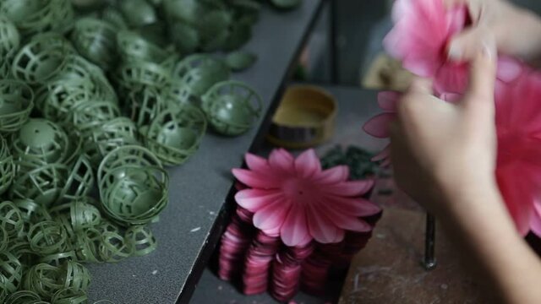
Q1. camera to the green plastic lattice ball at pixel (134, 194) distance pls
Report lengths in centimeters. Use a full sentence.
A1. The green plastic lattice ball at pixel (134, 194) lies at roughly 83.8 centimeters from the camera.

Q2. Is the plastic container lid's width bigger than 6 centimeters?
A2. Yes

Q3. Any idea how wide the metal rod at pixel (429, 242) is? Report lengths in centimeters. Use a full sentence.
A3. A grasp on the metal rod at pixel (429, 242) requires a jaw opening of about 0.8 centimeters.

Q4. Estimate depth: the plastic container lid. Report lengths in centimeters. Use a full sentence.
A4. The distance between the camera and the plastic container lid comes out to 112.5 centimeters.

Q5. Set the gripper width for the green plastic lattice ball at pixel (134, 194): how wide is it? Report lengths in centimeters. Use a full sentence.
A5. The real width of the green plastic lattice ball at pixel (134, 194) is roughly 4.7 centimeters.

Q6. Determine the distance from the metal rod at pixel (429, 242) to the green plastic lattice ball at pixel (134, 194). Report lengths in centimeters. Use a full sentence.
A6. The metal rod at pixel (429, 242) and the green plastic lattice ball at pixel (134, 194) sit about 24.6 centimeters from each other.

